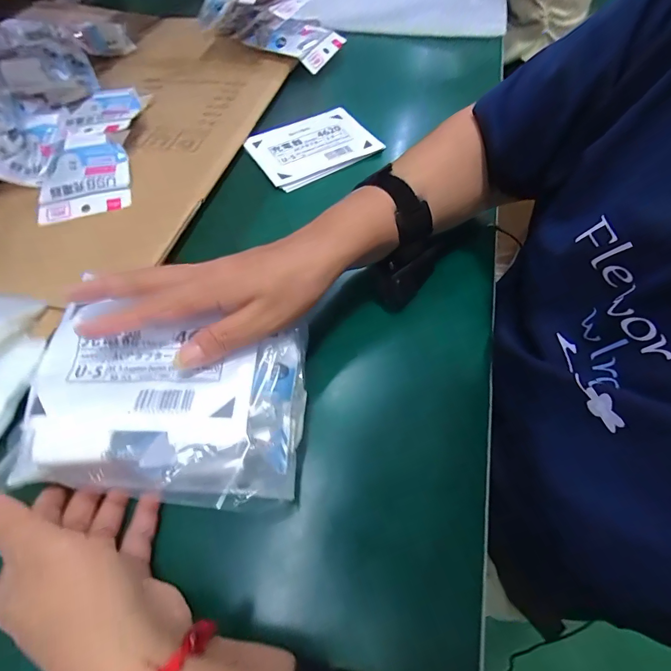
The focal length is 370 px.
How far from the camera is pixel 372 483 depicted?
0.285 m

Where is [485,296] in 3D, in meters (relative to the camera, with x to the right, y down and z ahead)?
(0.138, -0.036, 0.343)

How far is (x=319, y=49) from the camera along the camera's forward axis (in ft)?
1.822

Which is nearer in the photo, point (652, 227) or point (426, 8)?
point (652, 227)

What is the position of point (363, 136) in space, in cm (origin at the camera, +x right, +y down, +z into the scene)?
(3.6, -25.5, 47.7)

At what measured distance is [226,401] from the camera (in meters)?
0.235

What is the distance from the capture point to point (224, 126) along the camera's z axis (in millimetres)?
480

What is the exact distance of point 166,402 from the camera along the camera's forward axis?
0.232 m

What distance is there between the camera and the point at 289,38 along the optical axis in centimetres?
54.9

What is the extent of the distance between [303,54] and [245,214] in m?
0.300

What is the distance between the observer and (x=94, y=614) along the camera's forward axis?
0.507 feet

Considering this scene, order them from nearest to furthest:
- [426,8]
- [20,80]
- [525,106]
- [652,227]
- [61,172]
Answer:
[652,227], [525,106], [61,172], [20,80], [426,8]

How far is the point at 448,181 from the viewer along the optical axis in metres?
0.304

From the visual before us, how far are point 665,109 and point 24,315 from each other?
46.1 centimetres

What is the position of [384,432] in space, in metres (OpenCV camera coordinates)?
(0.040, 0.079, 0.305)

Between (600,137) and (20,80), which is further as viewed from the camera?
(20,80)

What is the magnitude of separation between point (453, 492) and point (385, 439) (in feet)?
0.206

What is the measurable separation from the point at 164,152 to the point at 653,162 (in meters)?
0.475

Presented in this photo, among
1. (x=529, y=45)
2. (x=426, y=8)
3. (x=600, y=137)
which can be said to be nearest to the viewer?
(x=600, y=137)

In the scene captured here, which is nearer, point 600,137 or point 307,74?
point 600,137

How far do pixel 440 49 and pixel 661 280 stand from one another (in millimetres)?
644

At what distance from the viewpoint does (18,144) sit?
450 mm

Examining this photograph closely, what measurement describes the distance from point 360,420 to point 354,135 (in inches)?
14.58
